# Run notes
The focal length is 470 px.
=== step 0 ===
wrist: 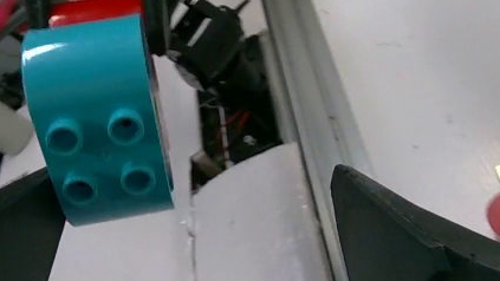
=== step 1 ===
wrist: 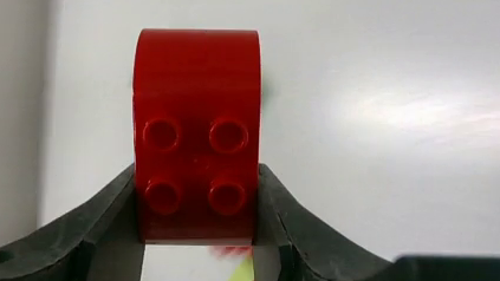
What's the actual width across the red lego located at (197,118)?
3.1cm
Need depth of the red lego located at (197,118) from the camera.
11.4cm
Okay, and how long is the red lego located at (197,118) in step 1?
5.7cm
